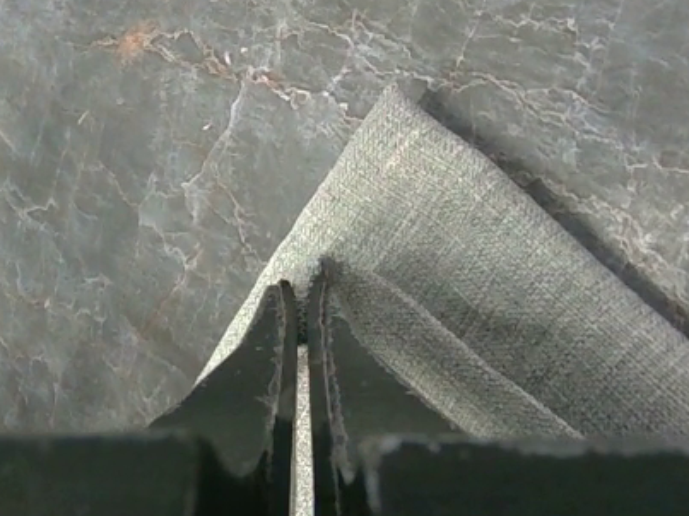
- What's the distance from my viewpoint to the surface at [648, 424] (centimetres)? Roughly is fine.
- Somewhere near 14 cm.
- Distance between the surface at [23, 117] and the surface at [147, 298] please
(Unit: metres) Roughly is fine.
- ~0.11 m
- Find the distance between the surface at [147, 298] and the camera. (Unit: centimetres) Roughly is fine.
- Approximately 24 cm.
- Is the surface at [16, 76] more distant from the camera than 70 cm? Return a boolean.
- false
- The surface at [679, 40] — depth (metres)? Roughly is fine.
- Its depth is about 0.14 m.
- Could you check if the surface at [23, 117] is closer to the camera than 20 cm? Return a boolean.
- false
